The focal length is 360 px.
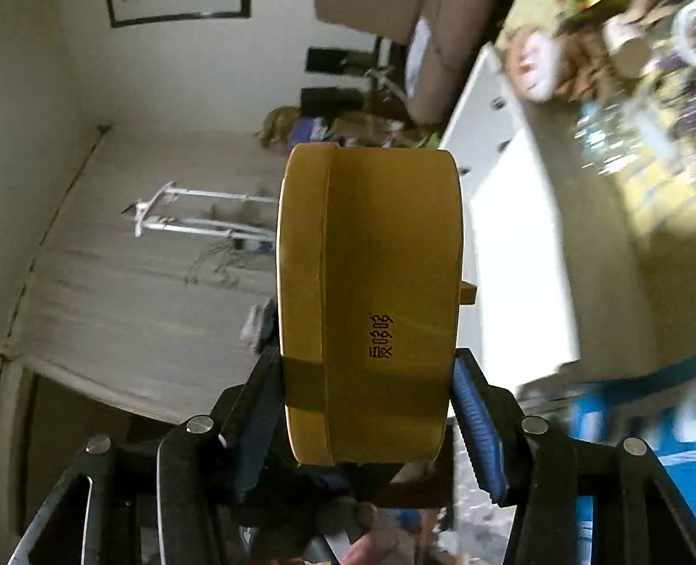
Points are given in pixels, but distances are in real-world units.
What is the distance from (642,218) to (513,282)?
22.6cm

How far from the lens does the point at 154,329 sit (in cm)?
175.7

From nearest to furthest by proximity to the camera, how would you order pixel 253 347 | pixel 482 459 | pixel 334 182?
pixel 482 459
pixel 334 182
pixel 253 347

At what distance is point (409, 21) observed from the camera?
1353mm

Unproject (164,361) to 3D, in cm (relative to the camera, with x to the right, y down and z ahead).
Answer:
(-97.0, 42.6, 170.4)

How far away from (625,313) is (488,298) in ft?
0.97

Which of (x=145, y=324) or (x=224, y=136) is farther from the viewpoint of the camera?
(x=224, y=136)

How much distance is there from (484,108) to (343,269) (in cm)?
44.4

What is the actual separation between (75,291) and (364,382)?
236.0cm

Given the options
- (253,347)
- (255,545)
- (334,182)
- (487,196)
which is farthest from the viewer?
(253,347)

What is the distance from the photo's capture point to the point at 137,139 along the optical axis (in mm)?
2283

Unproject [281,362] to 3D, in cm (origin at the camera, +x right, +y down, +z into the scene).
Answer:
(-2.1, 2.5, 10.9)

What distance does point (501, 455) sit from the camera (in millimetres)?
67

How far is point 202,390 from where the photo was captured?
5.520 ft

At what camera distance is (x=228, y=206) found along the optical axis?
6.279 ft

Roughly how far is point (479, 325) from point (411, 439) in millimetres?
447

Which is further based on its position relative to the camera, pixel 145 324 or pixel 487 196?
pixel 145 324

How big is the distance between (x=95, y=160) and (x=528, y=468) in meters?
3.05

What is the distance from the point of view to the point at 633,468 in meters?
0.05

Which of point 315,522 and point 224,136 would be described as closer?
point 315,522

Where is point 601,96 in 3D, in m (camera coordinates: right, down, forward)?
(0.227, -0.166, 0.234)

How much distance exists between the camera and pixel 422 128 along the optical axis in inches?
53.58

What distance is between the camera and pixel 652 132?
0.20m
